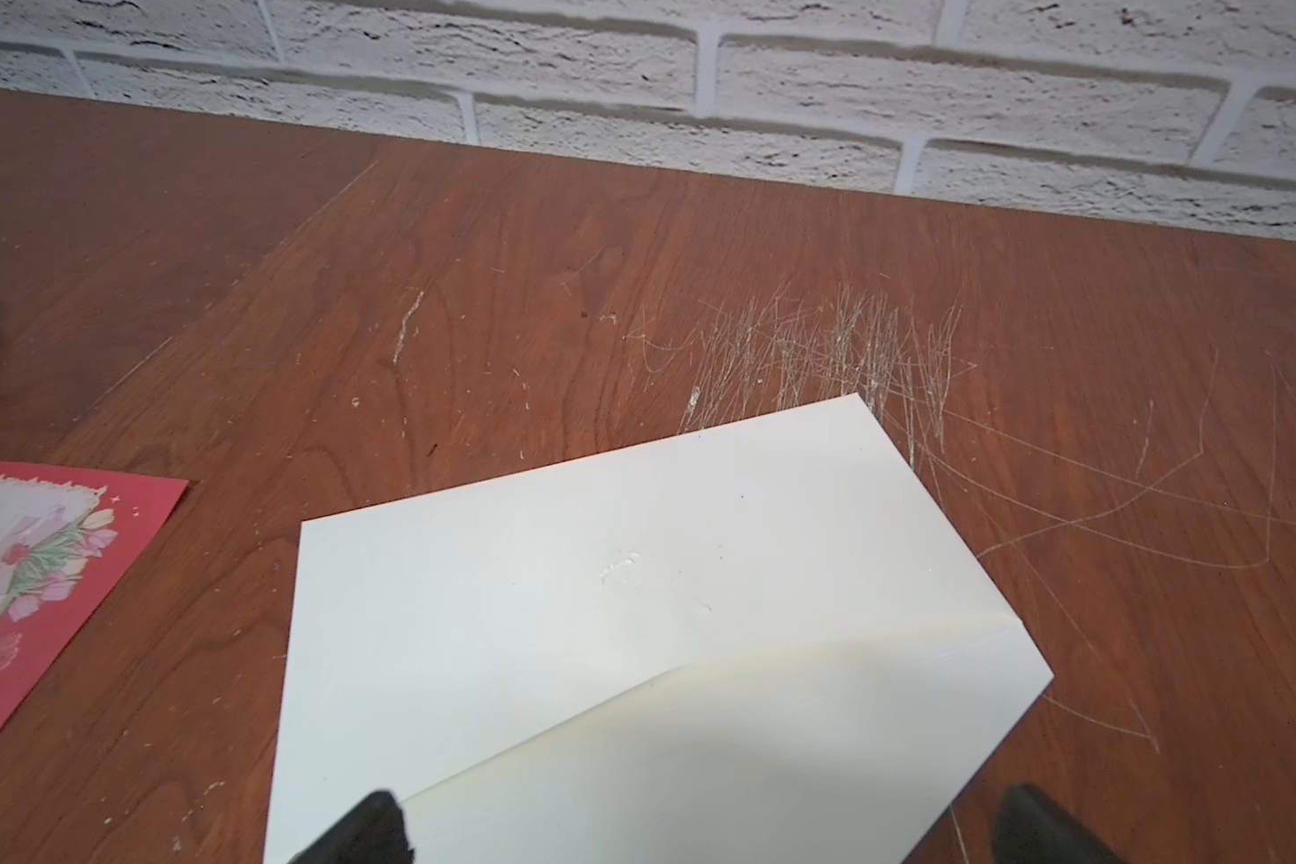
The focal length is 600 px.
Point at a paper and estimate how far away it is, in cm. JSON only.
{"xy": [678, 664], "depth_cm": 18.0}
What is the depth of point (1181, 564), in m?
0.211
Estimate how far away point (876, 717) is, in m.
0.172
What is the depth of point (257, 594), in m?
0.196
